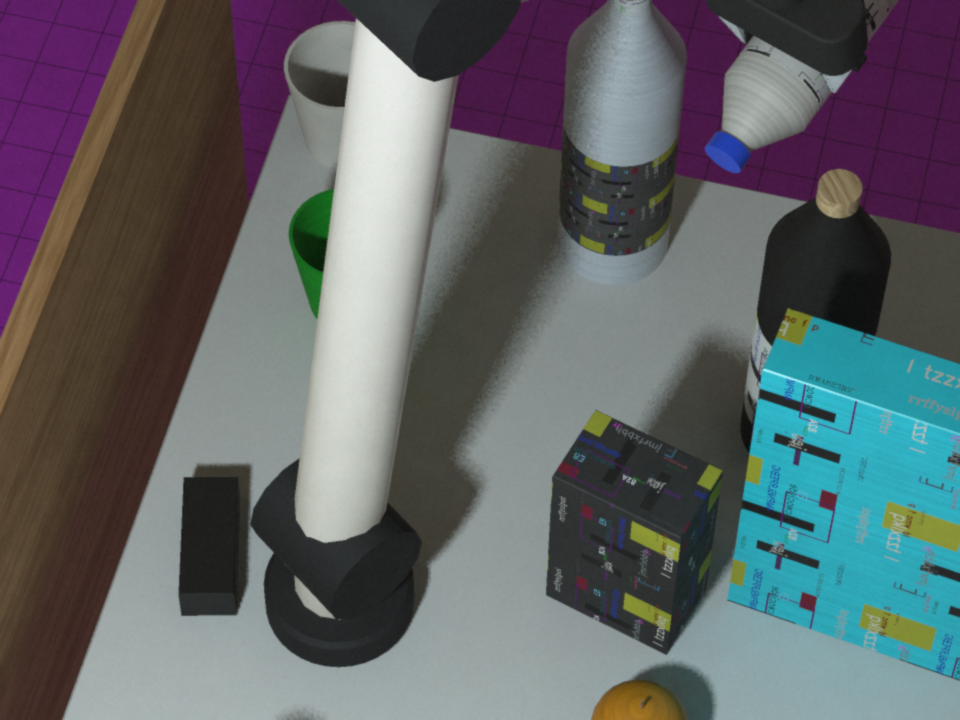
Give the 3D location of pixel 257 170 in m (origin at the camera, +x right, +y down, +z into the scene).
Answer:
(-0.249, -0.212, 3.524)

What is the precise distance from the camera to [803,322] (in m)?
2.084

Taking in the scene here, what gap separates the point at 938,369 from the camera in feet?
6.775

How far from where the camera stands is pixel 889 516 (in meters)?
2.148

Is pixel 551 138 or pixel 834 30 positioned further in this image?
pixel 551 138

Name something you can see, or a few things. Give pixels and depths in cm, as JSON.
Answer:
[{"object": "block", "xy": [209, 546], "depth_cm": 230.7}]

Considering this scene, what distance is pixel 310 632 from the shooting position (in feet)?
7.435

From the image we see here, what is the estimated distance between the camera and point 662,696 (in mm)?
2213

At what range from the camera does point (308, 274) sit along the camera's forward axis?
2.384 meters

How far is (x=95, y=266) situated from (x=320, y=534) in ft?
0.878

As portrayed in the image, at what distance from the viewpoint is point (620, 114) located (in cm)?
229.7

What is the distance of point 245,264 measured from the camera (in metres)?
2.486

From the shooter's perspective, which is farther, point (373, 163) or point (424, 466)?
point (424, 466)

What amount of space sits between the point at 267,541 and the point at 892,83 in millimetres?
1570

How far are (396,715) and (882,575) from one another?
36.3 centimetres

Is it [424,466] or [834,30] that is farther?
[424,466]

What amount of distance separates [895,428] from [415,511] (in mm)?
446

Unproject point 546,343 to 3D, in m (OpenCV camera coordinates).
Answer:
(0.052, -0.013, 2.448)
